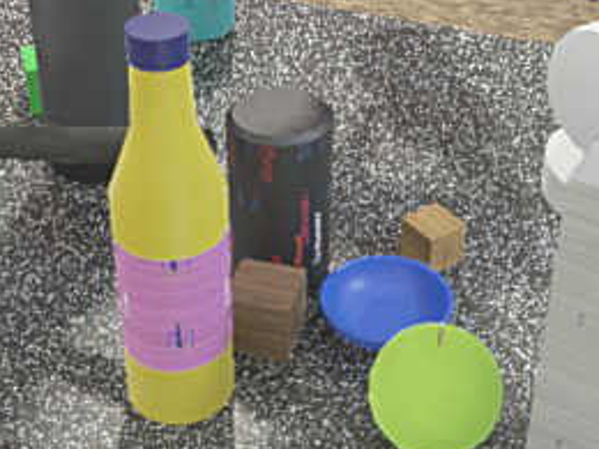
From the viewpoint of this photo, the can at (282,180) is 64.7 cm away.
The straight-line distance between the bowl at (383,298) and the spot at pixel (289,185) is 10.5 cm.
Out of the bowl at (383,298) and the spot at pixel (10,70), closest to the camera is the bowl at (383,298).
